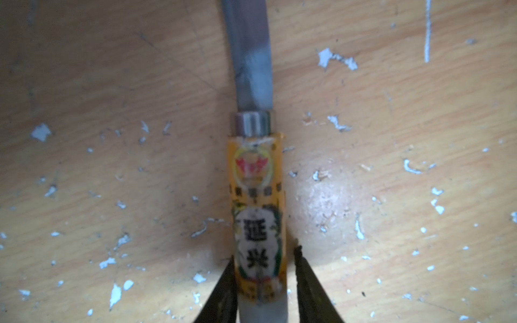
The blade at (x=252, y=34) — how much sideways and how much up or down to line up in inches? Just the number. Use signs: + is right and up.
(-0.2, 3.8)
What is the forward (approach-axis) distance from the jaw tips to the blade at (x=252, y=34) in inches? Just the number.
0.6
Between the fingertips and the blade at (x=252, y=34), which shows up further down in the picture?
the fingertips
